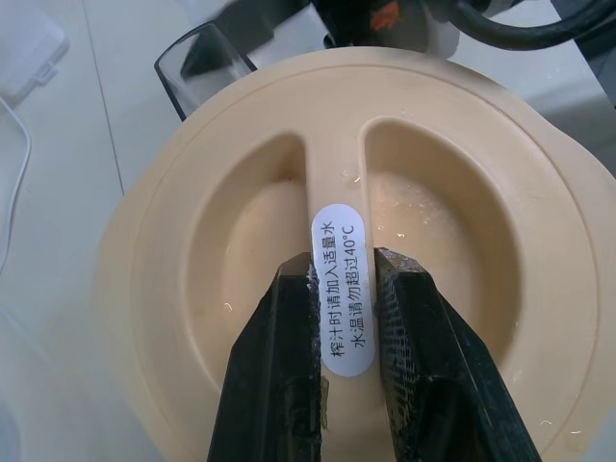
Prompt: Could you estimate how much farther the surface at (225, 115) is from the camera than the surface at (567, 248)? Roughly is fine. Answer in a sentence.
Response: The additional distance from the camera to the surface at (225, 115), beyond the surface at (567, 248), is 26 millimeters.

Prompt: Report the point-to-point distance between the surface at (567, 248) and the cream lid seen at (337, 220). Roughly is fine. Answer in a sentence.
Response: The 3D distance between the surface at (567, 248) and the cream lid seen at (337, 220) comes to 59 millimeters.

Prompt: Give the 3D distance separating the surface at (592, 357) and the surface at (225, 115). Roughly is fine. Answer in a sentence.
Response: Measured point to point, the surface at (592, 357) and the surface at (225, 115) are 119 millimeters apart.

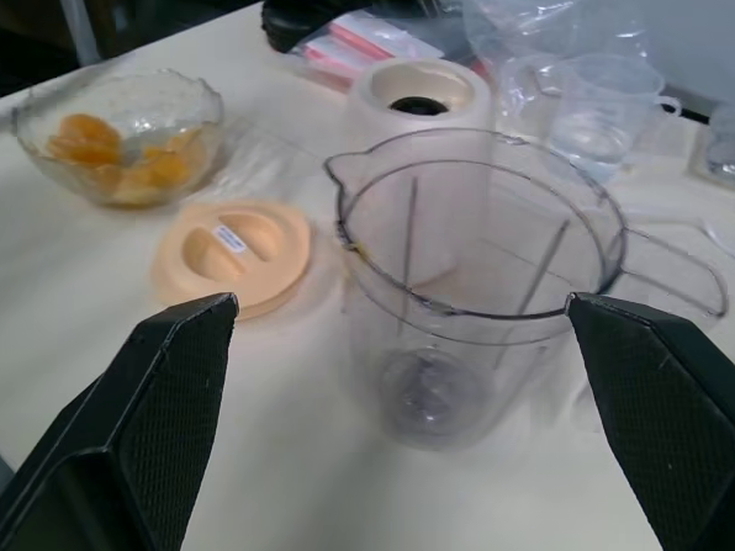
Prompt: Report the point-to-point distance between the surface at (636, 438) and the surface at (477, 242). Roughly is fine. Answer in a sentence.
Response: The 3D distance between the surface at (636, 438) and the surface at (477, 242) comes to 234 millimeters.

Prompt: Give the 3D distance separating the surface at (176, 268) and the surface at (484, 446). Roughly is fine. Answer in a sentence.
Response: Measured point to point, the surface at (176, 268) and the surface at (484, 446) are 265 millimeters apart.

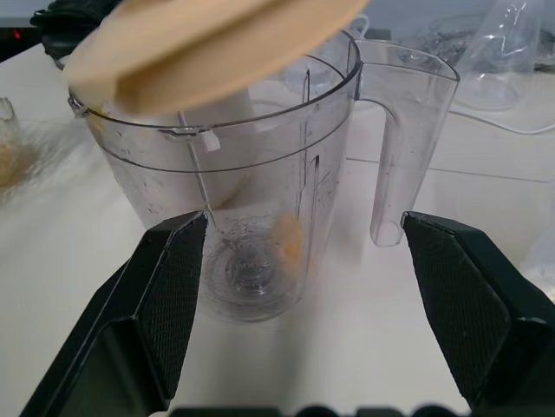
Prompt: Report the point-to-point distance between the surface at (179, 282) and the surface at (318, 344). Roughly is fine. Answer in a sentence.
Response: The 3D distance between the surface at (179, 282) and the surface at (318, 344) comes to 175 millimeters.

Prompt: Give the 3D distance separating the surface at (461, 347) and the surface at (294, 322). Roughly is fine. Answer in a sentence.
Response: Measured point to point, the surface at (461, 347) and the surface at (294, 322) are 179 millimeters apart.

